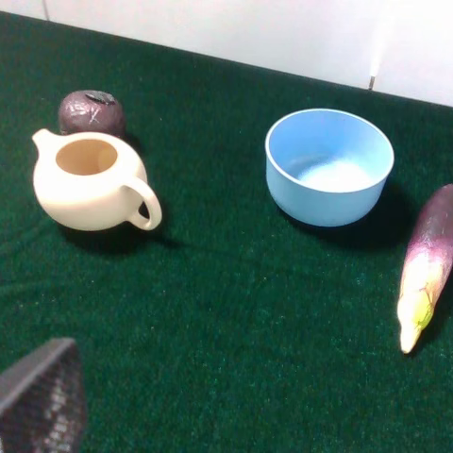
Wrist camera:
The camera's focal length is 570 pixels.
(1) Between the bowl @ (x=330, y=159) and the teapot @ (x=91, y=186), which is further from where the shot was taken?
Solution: The bowl
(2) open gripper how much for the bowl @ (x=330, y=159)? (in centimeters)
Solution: 10.9cm
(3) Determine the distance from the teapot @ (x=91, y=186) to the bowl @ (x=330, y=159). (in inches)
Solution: 9.3in
